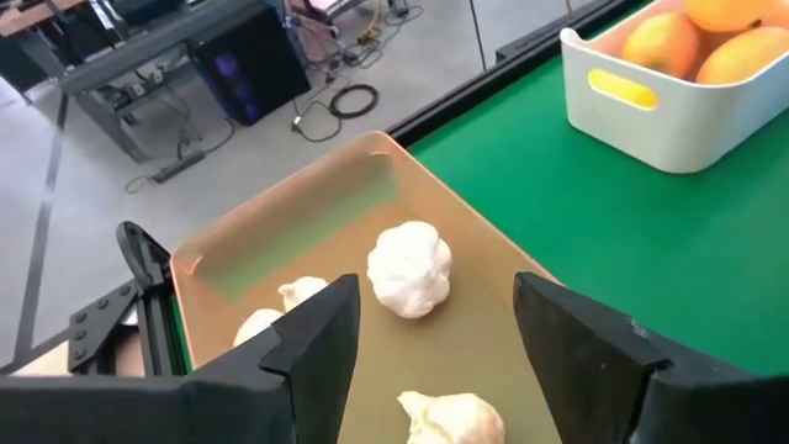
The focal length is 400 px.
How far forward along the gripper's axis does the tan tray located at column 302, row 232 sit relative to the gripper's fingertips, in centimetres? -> ~21.8 centimetres
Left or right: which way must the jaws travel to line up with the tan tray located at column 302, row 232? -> left
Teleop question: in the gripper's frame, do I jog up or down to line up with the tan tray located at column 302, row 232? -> down
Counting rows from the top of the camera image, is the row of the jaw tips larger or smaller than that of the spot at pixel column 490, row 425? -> smaller
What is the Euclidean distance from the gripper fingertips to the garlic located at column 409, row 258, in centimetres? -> ~14.2 centimetres
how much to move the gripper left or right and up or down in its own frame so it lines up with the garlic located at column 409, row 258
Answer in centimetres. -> left 0.3 centimetres; down 5.0 centimetres
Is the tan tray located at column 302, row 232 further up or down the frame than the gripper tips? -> up
